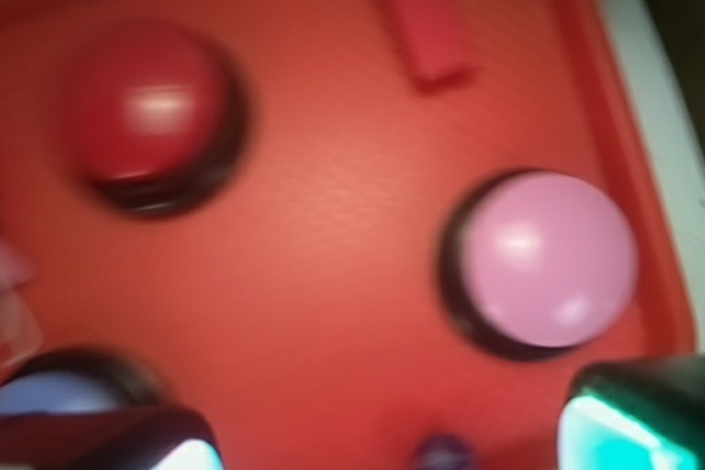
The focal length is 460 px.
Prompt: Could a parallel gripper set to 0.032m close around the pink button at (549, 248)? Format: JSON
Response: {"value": false}

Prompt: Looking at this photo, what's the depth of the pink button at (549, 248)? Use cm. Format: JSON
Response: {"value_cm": 19.2}

